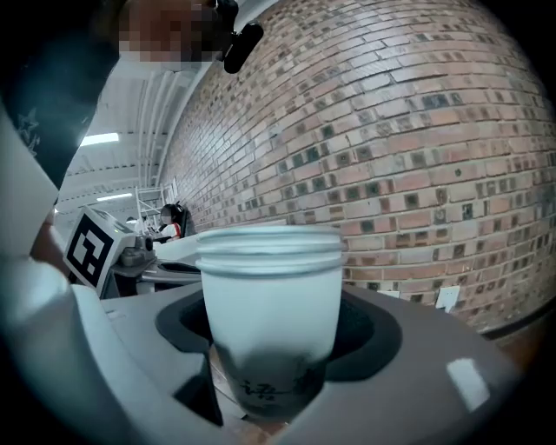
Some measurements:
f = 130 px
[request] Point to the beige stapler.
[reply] I can't find the beige stapler in this picture.
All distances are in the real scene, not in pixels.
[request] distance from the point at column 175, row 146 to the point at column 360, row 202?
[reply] The estimated distance from the point at column 360, row 202 to the point at column 175, row 146 is 88.7 inches.
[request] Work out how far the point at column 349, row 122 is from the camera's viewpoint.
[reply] The distance from the camera to the point at column 349, row 122 is 13.4 inches.
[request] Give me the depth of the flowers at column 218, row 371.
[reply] I can't see the flowers here.
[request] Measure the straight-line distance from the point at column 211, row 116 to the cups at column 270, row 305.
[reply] Taking depth into account, the point at column 211, row 116 and the cups at column 270, row 305 are 47.1 inches apart.
